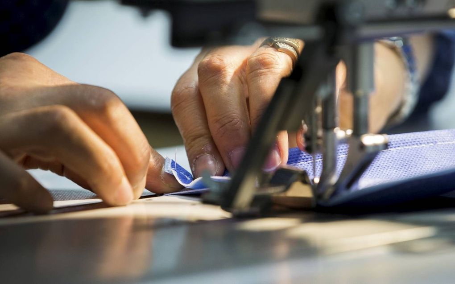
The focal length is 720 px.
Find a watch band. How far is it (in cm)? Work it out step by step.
Location: (411, 78)
Edge pixels: (403, 38), (405, 118)
Span in the image = sqrt((405 - 403)^2 + (118 - 38)^2) = 80 px
Actual span: about 5.6 cm
Distance = focal length * actual span / span in the image = 720 * 5.6 / 80 = 50.4 cm
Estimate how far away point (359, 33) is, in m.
0.248
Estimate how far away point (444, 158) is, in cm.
31.6
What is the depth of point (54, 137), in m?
0.277
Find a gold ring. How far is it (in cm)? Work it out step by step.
Location: (285, 46)
Edge pixels: (266, 39), (299, 52)
Span in the image = sqrt((299 - 266)^2 + (52 - 39)^2) = 35 px
Actual span: about 1.9 cm
Distance = focal length * actual span / span in the image = 720 * 1.9 / 35 = 39.1 cm
